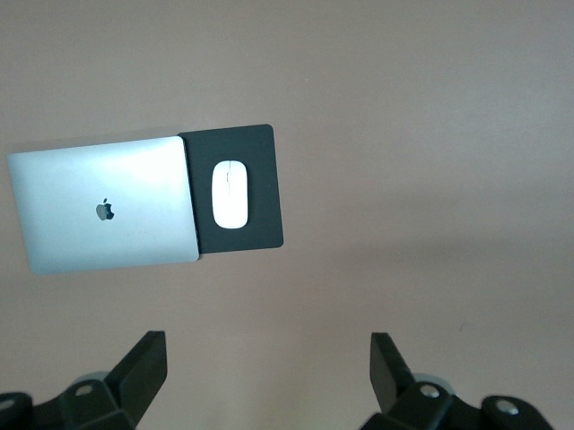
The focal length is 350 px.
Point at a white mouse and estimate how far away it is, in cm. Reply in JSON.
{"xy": [230, 172], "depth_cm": 56.7}
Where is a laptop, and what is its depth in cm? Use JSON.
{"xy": [102, 206], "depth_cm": 58.3}
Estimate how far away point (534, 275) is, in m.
0.600
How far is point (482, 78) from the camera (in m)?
0.555
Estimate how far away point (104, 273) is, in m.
0.612
